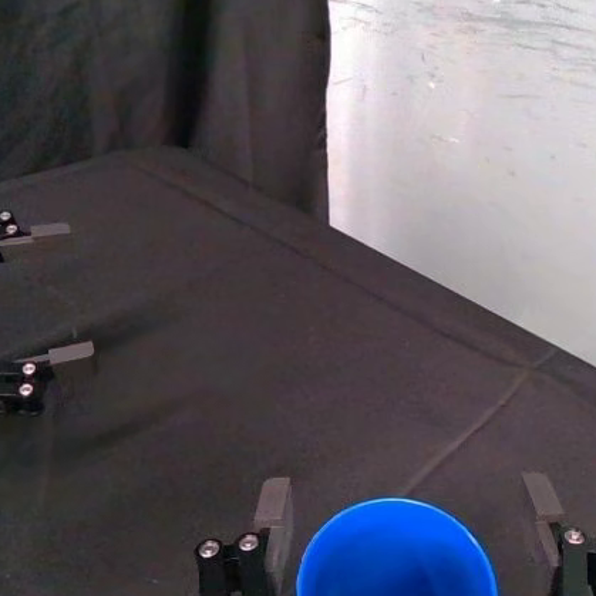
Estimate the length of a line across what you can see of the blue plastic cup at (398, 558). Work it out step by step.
Actual span ≈ 6.1 cm
Edges: (300, 566), (483, 553)
Span in pixels = √((483 − 300)² + (566 − 553)²) = 183 px
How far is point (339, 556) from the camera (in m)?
0.202
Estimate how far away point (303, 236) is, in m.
0.546
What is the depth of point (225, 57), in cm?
72.7
